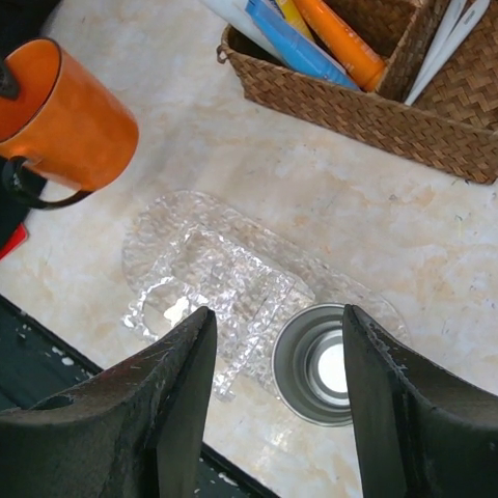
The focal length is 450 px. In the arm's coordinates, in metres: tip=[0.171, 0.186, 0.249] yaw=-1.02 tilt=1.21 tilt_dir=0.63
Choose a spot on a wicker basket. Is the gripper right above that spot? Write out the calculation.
Wicker basket: pixel (457, 132)
Spot straight below the gripper: (343, 370)
Gap right in the picture ≈ 0.097 m
Gap up in the picture ≈ 0.164 m
Picture right, in the arm's axes = (cos(yaw), sin(yaw)) = (cos(-1.02), sin(-1.02)) = (0.523, -0.852)
Picture up, in the arm's axes = (-sin(yaw), cos(yaw)) = (0.852, 0.523)
Move = gap right × picture right + gap up × picture up = 0.097 × (0.523, -0.852) + 0.164 × (0.852, 0.523) = (0.190, 0.003) m
Target = tip + move = (0.171, 0.186) + (0.190, 0.003) = (0.361, 0.189) m
Length of the move = √(0.190² + 0.003²) = 0.190 m
Lined up (within 0.02 m)? 0.190 ≥ 0.02, so no
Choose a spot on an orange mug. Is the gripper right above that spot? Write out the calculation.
Orange mug: pixel (62, 132)
Spot straight below the gripper: (343, 370)
Gap right in the picture ≈ -0.173 m
Gap up in the picture ≈ 0.147 m
Picture right, in the arm's axes = (cos(yaw), sin(yaw)) = (cos(-1.02), sin(-1.02)) = (0.523, -0.852)
Picture up, in the arm's axes = (-sin(yaw), cos(yaw)) = (0.852, 0.523)
Move = gap right × picture right + gap up × picture up = -0.173 × (0.523, -0.852) + 0.147 × (0.852, 0.523) = (0.035, 0.224) m
Target = tip + move = (0.171, 0.186) + (0.035, 0.224) = (0.206, 0.410) m
Length of the move = √(0.035² + 0.224²) = 0.227 m
Lined up (within 0.02 m)? 0.227 ≥ 0.02, so no
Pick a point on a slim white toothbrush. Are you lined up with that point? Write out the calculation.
Slim white toothbrush: pixel (453, 42)
Spot straight below the gripper: (343, 370)
Gap right in the picture ≈ 0.117 m
Gap up in the picture ≈ 0.293 m
Picture right, in the arm's axes = (cos(yaw), sin(yaw)) = (cos(-1.02), sin(-1.02)) = (0.523, -0.852)
Picture up, in the arm's axes = (-sin(yaw), cos(yaw)) = (0.852, 0.523)
Move = gap right × picture right + gap up × picture up = 0.117 × (0.523, -0.852) + 0.293 × (0.852, 0.523) = (0.311, 0.054) m
Target = tip + move = (0.171, 0.186) + (0.311, 0.054) = (0.482, 0.240) m
Length of the move = √(0.311² + 0.054²) = 0.316 m
Lined up (within 0.02 m)? 0.316 ≥ 0.02, so no
